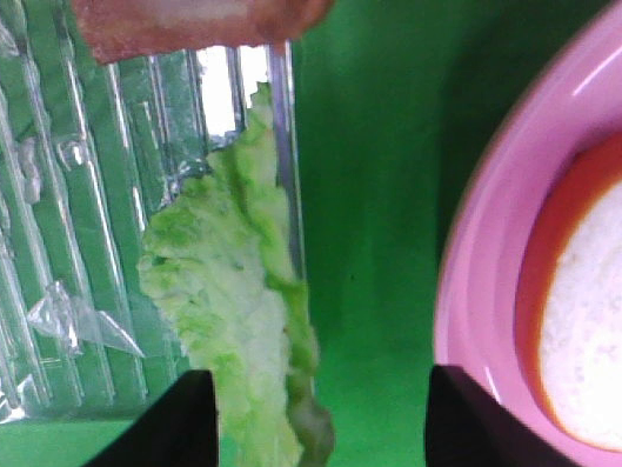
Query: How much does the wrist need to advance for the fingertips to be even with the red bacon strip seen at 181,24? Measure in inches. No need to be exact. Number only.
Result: 2
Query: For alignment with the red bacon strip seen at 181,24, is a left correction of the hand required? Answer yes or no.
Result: yes
